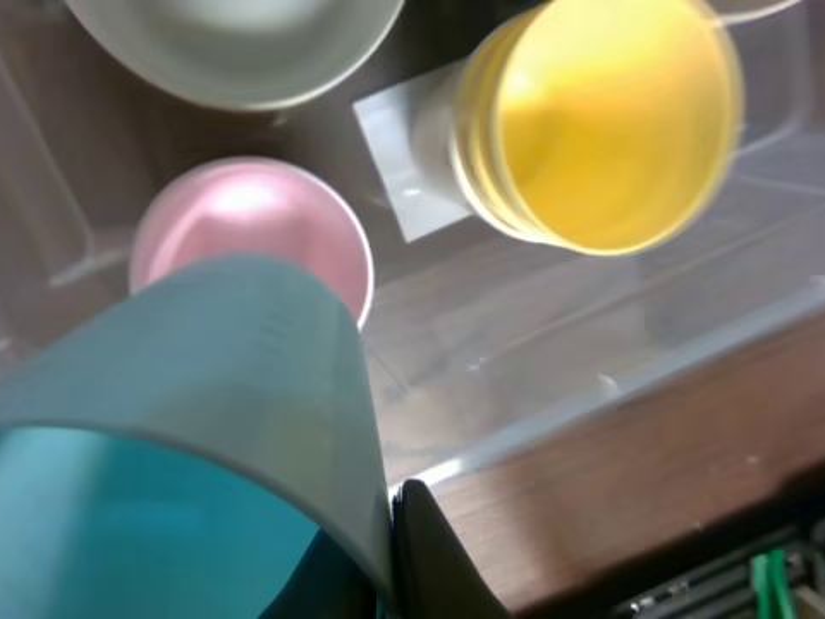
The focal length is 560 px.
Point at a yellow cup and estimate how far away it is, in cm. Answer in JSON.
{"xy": [600, 97], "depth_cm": 20.4}
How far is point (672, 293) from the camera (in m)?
0.323
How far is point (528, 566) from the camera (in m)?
0.354
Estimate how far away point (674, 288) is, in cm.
32.2
